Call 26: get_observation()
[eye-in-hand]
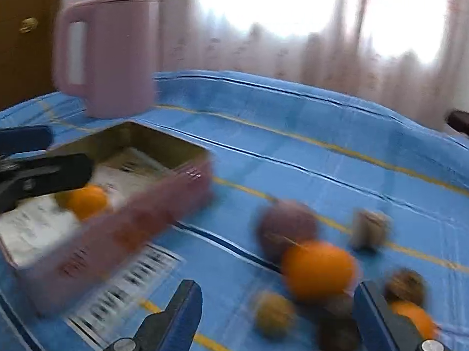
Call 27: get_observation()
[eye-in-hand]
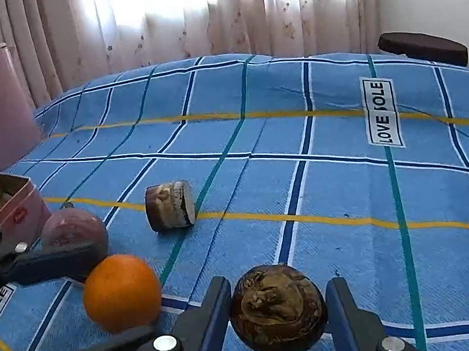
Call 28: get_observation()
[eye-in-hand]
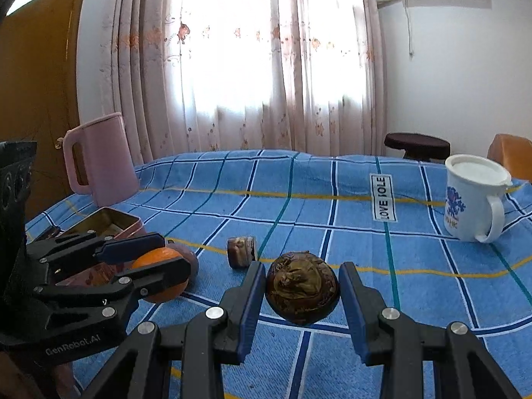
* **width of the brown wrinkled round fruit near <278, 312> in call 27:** 3.9 cm.
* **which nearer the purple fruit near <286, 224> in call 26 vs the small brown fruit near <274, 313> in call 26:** The small brown fruit.
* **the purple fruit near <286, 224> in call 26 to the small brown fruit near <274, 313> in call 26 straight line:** 6.2 cm.
